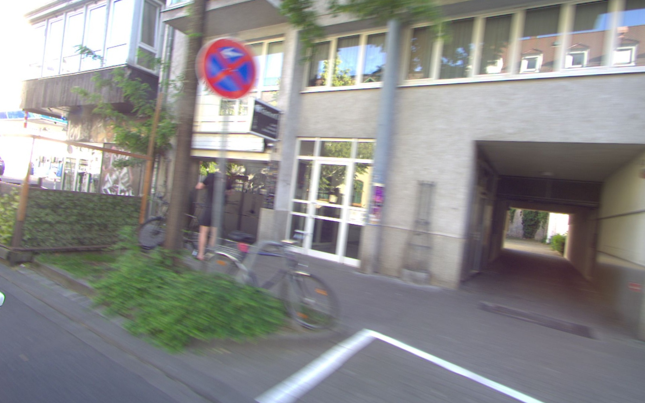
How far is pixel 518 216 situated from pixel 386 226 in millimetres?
48715

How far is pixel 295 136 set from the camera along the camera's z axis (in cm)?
913

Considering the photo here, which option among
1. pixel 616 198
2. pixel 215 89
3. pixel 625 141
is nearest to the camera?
pixel 215 89

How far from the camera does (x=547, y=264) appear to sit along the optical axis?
1421cm

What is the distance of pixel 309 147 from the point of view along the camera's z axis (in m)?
9.92

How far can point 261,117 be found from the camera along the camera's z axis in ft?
26.7

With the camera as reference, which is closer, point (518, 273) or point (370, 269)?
point (370, 269)

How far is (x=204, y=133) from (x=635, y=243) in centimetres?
1048

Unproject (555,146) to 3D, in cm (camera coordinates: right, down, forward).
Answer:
(437, -99, 642)

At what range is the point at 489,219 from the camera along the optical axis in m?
9.35

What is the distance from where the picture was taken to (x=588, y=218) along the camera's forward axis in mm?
11981

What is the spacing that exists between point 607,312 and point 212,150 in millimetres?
10124

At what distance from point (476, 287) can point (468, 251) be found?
29.8 inches

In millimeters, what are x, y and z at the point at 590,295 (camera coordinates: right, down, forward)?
(6360, 2153, 8078)

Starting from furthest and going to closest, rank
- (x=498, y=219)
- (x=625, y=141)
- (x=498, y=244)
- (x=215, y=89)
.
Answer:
(x=498, y=244)
(x=498, y=219)
(x=625, y=141)
(x=215, y=89)

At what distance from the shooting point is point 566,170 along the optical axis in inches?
342

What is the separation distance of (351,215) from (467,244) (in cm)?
262

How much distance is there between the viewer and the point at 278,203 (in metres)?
8.84

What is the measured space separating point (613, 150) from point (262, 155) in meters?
7.53

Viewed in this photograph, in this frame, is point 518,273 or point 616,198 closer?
point 616,198

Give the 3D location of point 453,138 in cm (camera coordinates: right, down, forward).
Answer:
(268, -124, 706)

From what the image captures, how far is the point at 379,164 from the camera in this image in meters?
7.41

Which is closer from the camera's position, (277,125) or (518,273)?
(277,125)
